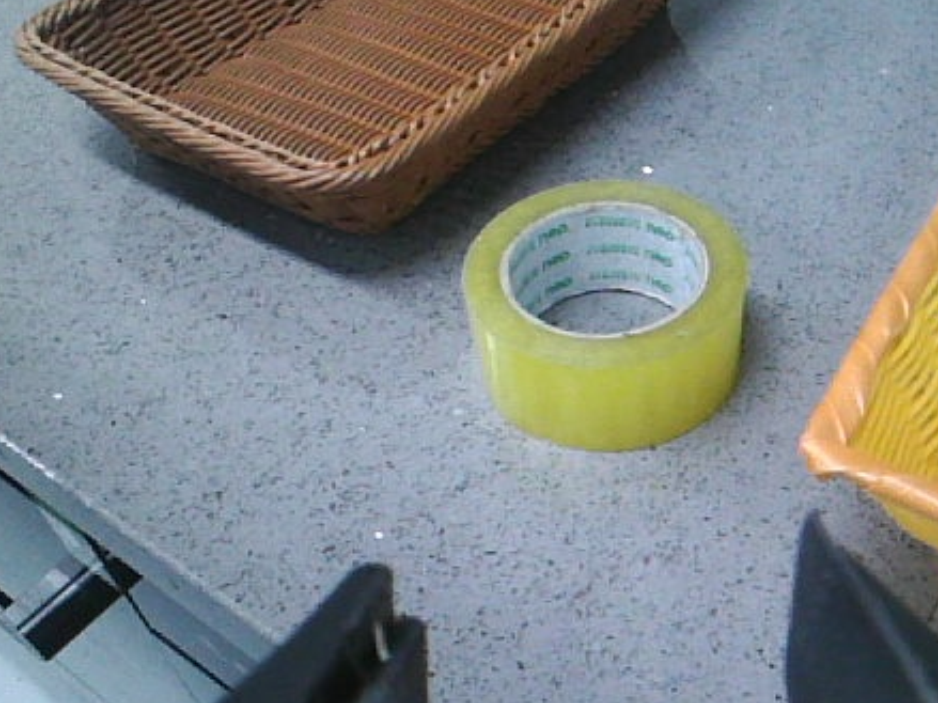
Sorting the image centre and the tape by x descending, which comes first, the centre or the object?
the object
If this photo were printed as a transparency, would the tape appear on the left or right when viewed face-down?
left
